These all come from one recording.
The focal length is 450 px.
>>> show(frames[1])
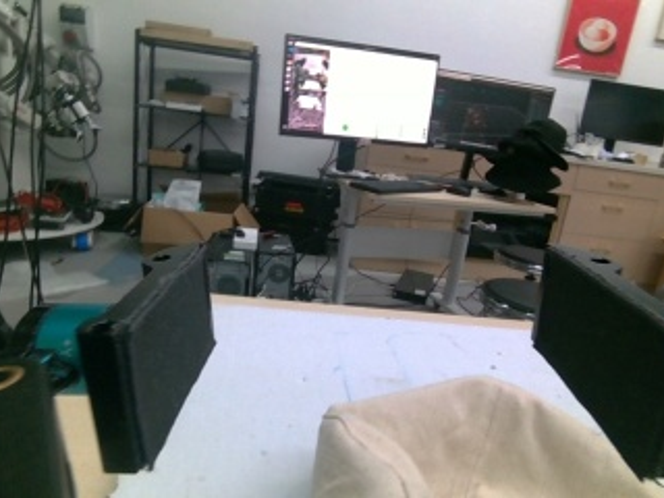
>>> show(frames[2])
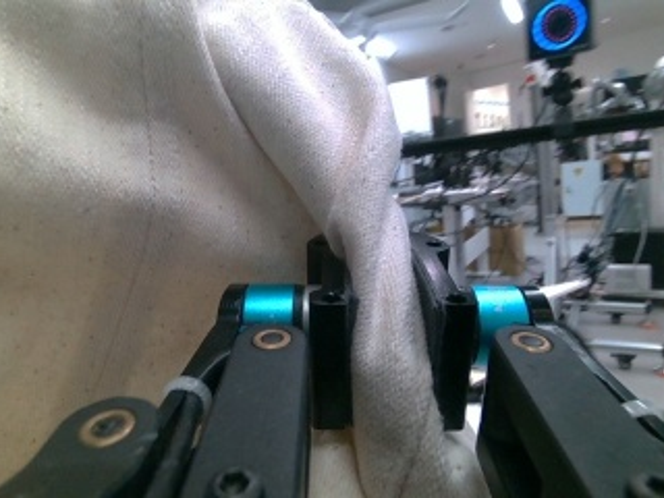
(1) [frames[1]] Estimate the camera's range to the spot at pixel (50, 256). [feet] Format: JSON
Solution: {"value_ft": 8.0}
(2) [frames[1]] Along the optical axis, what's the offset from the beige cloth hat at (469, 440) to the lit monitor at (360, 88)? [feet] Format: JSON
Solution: {"value_ft": 5.1}
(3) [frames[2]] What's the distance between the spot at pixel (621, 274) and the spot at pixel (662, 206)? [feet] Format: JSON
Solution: {"value_ft": 1.7}
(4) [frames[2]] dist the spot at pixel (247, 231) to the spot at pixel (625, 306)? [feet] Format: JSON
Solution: {"value_ft": 9.8}
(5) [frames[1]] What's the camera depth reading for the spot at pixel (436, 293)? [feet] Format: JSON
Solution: {"value_ft": 8.0}
